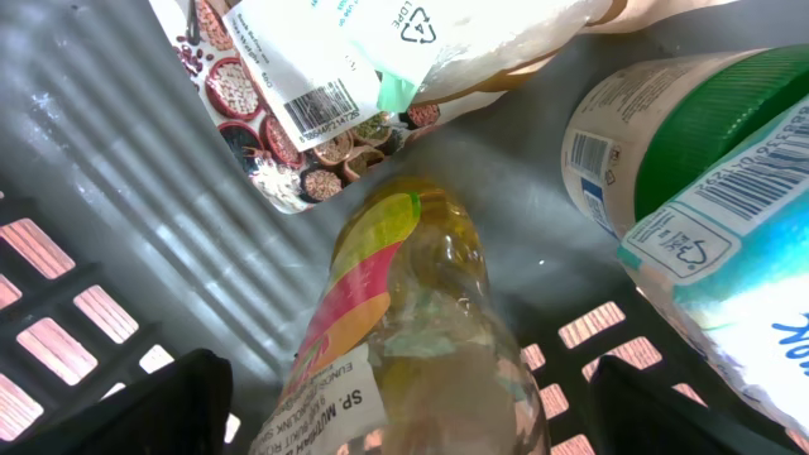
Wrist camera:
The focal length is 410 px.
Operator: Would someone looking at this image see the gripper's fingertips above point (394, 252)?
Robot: no
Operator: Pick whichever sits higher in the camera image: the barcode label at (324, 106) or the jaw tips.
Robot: the barcode label at (324, 106)
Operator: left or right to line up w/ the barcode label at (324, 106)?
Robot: left
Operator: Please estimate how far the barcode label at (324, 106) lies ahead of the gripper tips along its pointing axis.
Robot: 6.9 cm
